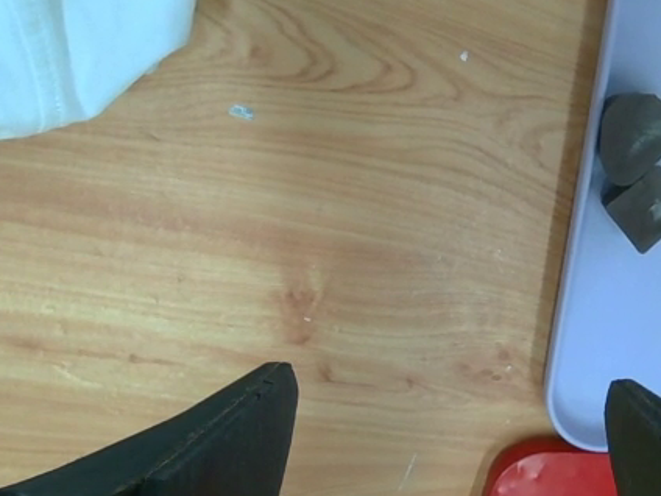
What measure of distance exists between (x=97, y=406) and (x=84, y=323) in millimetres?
37

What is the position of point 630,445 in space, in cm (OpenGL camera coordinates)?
(5.6, -3.7, -11.6)

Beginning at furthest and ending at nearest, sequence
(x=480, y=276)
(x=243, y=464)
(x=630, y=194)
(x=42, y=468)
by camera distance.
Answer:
(x=42, y=468) > (x=480, y=276) > (x=630, y=194) > (x=243, y=464)

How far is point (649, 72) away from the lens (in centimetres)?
24.8

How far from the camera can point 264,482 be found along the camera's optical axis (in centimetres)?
12.8

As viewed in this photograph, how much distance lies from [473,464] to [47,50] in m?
0.24

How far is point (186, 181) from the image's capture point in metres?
0.26

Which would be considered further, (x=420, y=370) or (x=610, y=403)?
(x=420, y=370)

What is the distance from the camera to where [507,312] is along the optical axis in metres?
0.28

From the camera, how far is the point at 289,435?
0.480ft

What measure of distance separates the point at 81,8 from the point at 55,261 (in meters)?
0.11

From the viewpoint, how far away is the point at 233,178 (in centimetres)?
26.1

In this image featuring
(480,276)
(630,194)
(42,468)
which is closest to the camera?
(630,194)

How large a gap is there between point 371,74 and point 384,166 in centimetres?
3.4

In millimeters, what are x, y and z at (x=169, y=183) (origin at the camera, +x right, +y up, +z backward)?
(-57, 23, -261)

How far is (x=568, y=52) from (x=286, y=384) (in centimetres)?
17.7

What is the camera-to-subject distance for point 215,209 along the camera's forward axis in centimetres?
26.5

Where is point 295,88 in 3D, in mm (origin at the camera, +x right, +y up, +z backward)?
(-11, 56, -251)

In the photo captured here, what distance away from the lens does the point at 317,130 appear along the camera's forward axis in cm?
25.6

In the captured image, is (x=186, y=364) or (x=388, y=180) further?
(x=186, y=364)

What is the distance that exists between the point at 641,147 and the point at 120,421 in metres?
0.23

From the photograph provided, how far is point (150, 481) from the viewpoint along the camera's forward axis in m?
0.09

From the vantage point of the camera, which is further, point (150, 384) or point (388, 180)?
point (150, 384)
